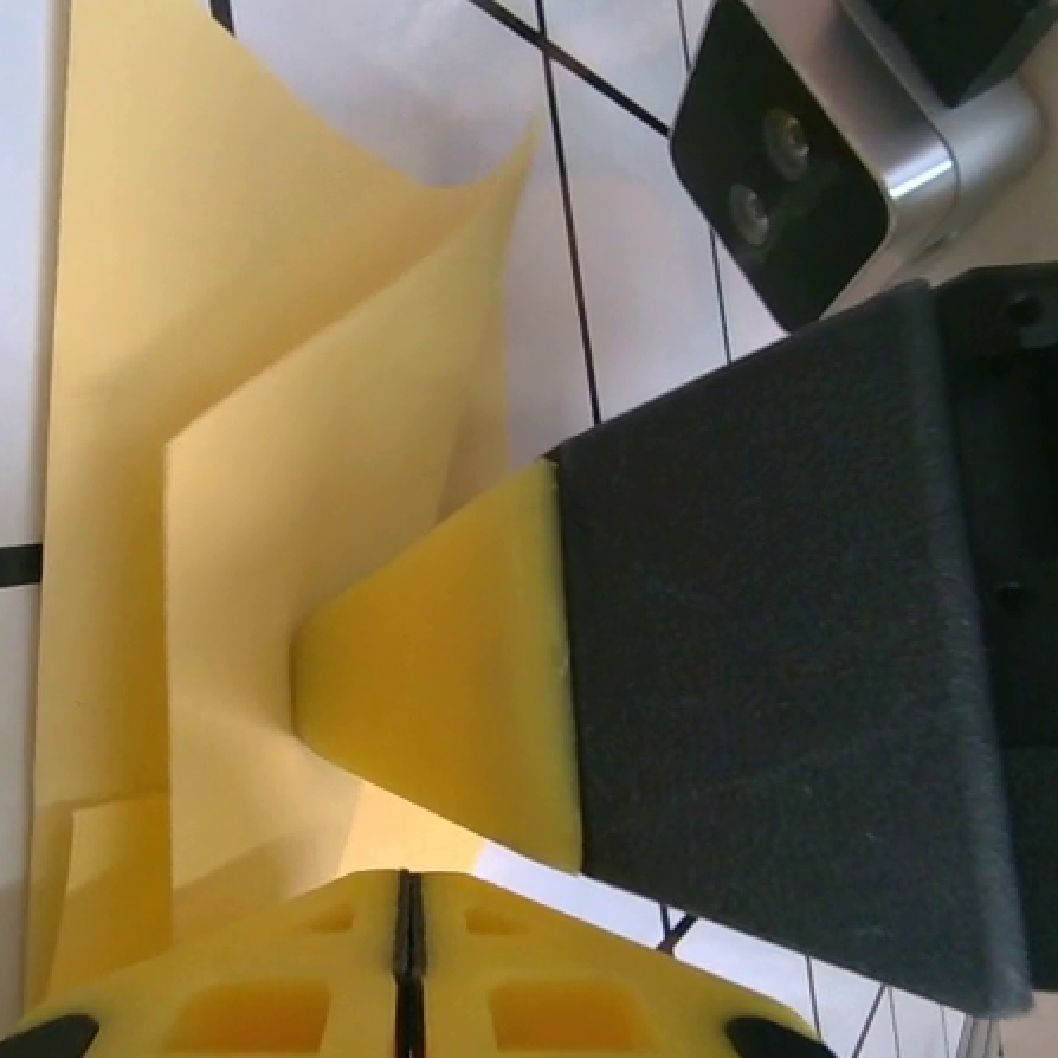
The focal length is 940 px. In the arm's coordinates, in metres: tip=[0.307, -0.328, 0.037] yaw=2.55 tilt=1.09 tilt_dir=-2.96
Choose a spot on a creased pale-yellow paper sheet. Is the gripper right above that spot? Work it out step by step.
Creased pale-yellow paper sheet: pixel (273, 301)
Spot straight below the gripper: (412, 914)
Offset right in the image ≈ 0.004 m
Offset up in the image ≈ 0.076 m
Image right, in the arm's axes = (cos(yaw), sin(yaw)) = (cos(2.55), sin(2.55)) = (-0.830, 0.558)
Image up, in the arm's axes = (-sin(yaw), cos(yaw)) = (-0.558, -0.830)
Move = offset right · image right + offset up · image up = 0.004 · (-0.830, 0.558) + 0.076 · (-0.558, -0.830) = (-0.046, -0.061) m
New position = tip + move = (0.307, -0.328) + (-0.046, -0.061) = (0.261, -0.389) m
Distance to move = √((-0.046)² + (-0.061)²) = 0.076 m
Lined up (within 0.02 m)? 0.076 ≥ 0.02, so no
